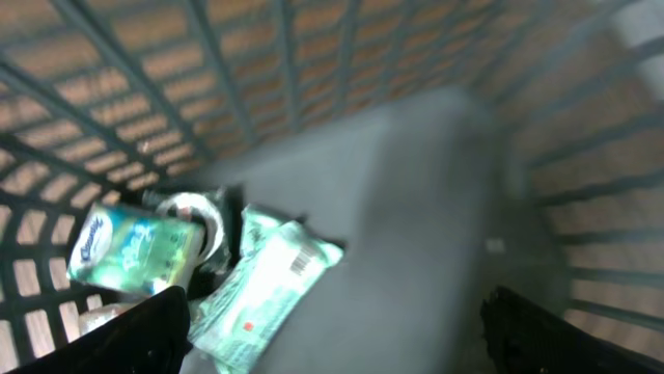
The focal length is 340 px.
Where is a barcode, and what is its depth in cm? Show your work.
Pixel: (301, 261)
Endpoints: (295, 272), (310, 247)
Span in the image = √((310 − 295)² + (272 − 247)²) = 29 px
Physical span ≈ 2.2 cm
Depth = focal length × physical span / span in the image = 340 × 2.2 / 29 = 25.8 cm
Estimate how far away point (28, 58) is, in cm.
12.6
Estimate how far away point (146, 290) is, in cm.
21.4
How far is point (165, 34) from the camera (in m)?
0.138
